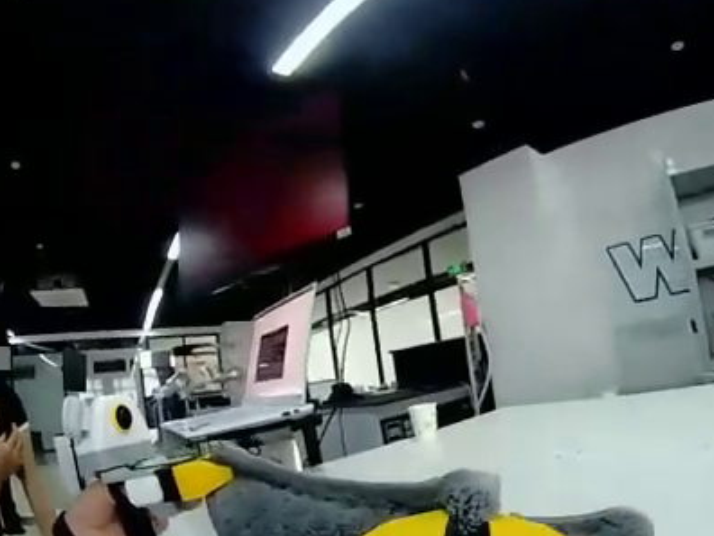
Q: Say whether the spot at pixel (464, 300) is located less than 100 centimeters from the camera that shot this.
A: No.
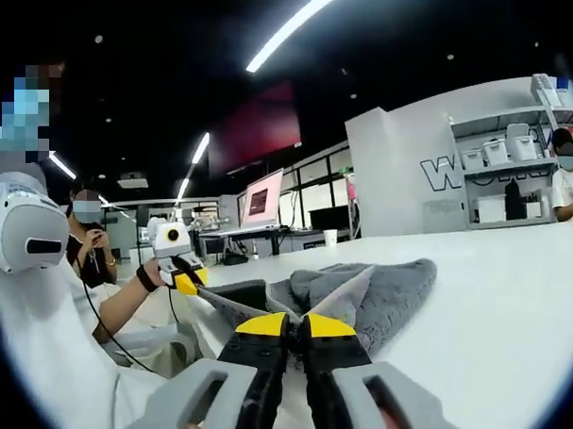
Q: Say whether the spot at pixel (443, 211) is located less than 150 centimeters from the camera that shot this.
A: No.
